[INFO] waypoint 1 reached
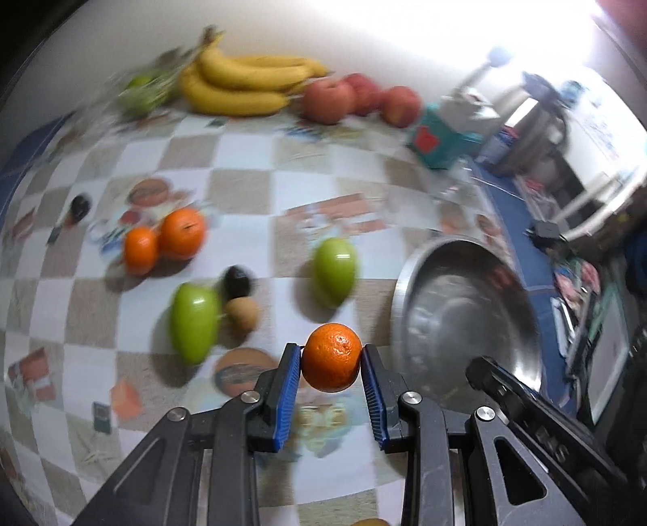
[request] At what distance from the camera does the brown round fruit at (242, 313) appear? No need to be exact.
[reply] 16 centimetres
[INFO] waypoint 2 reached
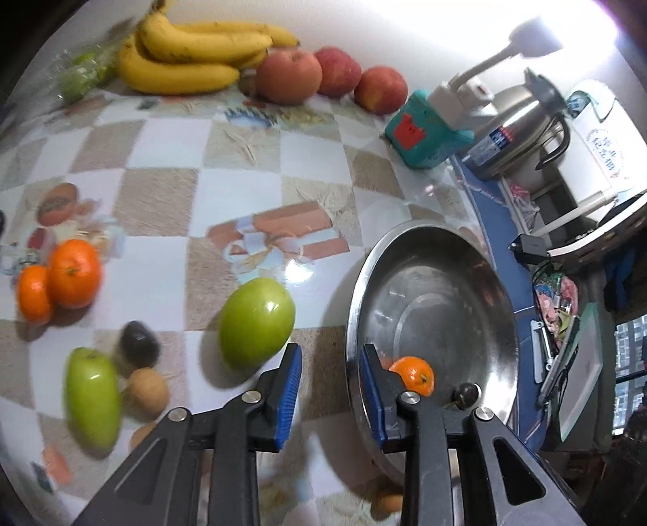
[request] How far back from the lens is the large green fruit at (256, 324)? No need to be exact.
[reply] 12 centimetres
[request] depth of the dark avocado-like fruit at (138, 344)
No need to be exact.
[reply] 10 centimetres
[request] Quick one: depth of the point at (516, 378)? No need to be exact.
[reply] 21 centimetres
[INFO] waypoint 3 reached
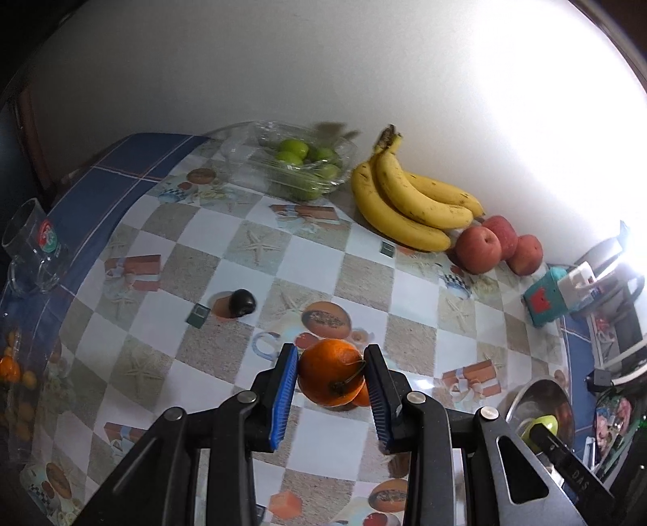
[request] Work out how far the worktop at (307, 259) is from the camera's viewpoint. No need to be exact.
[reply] 29 centimetres
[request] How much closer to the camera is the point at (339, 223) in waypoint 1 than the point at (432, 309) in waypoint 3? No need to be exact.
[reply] 5 centimetres
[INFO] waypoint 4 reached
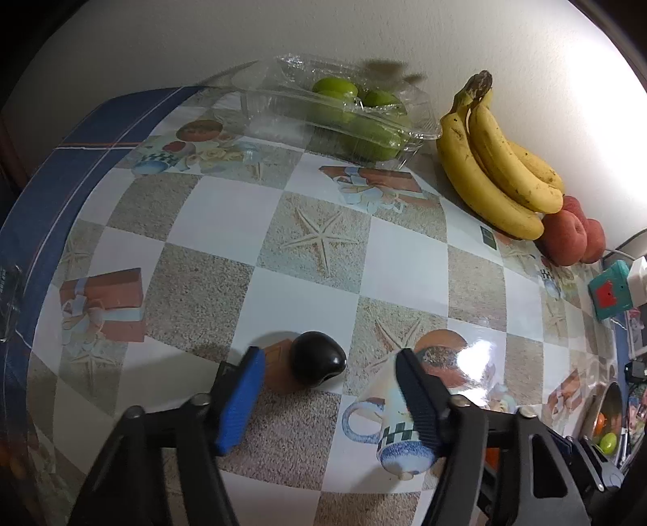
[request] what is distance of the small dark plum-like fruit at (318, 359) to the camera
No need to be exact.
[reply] 11 centimetres
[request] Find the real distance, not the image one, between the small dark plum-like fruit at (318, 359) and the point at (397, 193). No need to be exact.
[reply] 15 centimetres
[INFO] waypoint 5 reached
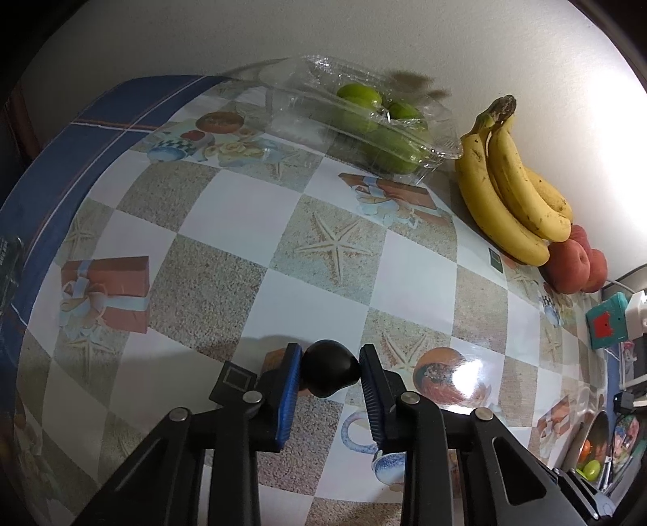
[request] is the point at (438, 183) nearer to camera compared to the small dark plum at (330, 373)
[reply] no
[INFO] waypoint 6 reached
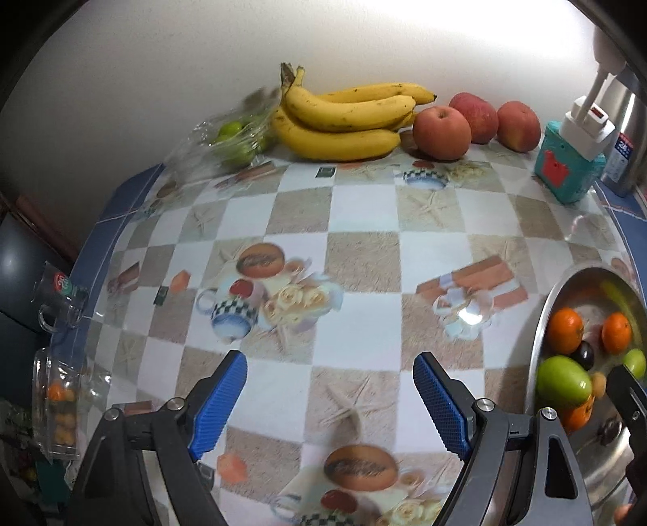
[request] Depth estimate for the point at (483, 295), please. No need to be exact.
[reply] 18 centimetres
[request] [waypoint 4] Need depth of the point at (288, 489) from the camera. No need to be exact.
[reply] 10 centimetres
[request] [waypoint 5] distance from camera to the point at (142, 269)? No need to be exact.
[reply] 13 centimetres
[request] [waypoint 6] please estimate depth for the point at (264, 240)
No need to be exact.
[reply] 25 centimetres
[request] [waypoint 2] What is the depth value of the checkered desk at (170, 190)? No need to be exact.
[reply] 14 centimetres
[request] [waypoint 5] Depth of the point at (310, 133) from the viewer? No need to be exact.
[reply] 20 centimetres
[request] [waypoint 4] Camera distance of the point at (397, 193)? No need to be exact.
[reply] 20 centimetres
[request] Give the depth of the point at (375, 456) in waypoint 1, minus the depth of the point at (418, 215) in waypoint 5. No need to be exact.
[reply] -3 centimetres
